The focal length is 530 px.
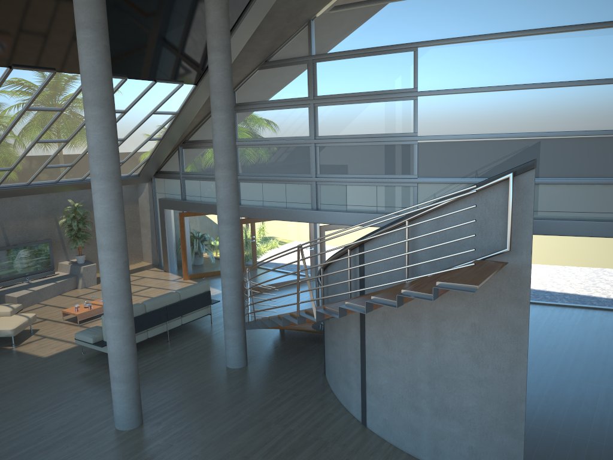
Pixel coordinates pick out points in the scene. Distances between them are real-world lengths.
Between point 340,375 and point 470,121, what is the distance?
5745 millimetres

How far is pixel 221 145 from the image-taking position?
340 inches

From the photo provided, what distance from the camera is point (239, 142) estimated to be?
13.6 meters

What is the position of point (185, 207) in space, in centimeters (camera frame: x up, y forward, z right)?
(64, 1517, -346)

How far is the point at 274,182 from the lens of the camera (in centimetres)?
1317

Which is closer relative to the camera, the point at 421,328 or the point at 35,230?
the point at 421,328

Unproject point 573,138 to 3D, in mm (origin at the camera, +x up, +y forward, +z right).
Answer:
(1699, 9817, 4932)

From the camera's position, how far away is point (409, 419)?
21.4 ft

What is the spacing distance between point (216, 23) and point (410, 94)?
442cm

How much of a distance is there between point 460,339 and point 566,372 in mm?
4019

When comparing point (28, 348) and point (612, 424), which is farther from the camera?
point (28, 348)

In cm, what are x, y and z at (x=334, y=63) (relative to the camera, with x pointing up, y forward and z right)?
(368, 1172, 63)

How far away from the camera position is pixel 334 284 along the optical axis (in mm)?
5285

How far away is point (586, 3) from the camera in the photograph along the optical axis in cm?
941

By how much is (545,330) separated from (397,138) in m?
4.91

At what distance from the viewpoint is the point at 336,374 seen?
8.03 meters

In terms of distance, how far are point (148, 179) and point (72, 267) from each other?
3499mm

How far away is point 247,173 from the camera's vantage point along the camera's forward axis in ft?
44.9

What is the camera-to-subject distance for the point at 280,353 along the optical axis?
9858 millimetres

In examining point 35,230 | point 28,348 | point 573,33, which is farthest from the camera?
point 35,230

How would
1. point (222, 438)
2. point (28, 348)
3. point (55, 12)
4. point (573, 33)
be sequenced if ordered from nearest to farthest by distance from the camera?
point (222, 438) → point (55, 12) → point (573, 33) → point (28, 348)

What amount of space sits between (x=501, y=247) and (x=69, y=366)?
788 centimetres

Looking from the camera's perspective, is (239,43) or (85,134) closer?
(239,43)
